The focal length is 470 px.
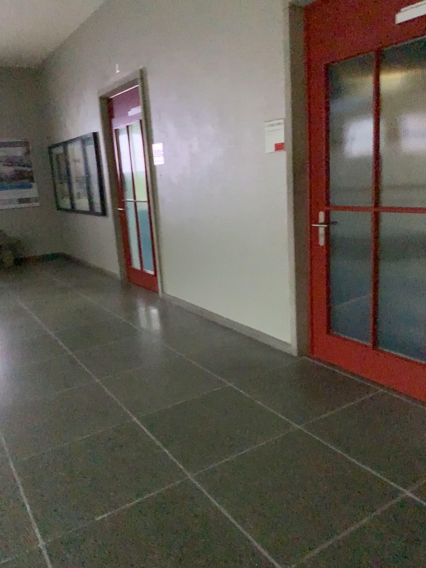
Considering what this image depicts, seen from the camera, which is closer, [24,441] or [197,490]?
[197,490]

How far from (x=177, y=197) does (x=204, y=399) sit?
7.88ft

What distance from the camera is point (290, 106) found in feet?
10.2

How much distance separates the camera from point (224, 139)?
3891 mm

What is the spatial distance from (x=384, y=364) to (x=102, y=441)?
69.4 inches

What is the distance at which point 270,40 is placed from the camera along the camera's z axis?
10.6 ft

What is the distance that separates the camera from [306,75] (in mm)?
3045

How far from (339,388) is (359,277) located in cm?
149

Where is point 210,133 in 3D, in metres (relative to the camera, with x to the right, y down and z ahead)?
(-0.01, -1.25, 4.04)

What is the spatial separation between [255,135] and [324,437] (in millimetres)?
2212

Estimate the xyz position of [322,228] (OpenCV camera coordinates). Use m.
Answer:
(0.74, -0.33, 3.17)

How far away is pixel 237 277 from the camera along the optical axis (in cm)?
408

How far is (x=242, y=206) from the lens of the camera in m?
3.85

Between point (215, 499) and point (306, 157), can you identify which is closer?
point (215, 499)

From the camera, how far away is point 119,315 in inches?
190

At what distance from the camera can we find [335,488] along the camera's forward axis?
206cm

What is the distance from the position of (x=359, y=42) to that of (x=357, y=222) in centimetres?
174

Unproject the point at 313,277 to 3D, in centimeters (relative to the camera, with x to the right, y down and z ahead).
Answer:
(70, 0, 327)

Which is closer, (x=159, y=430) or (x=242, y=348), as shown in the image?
(x=159, y=430)

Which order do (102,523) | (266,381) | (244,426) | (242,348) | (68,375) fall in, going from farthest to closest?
(242,348)
(68,375)
(266,381)
(244,426)
(102,523)

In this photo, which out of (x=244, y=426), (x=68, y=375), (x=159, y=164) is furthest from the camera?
(x=159, y=164)

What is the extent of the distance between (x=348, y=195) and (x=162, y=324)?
208cm

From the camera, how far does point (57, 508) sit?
80.8 inches
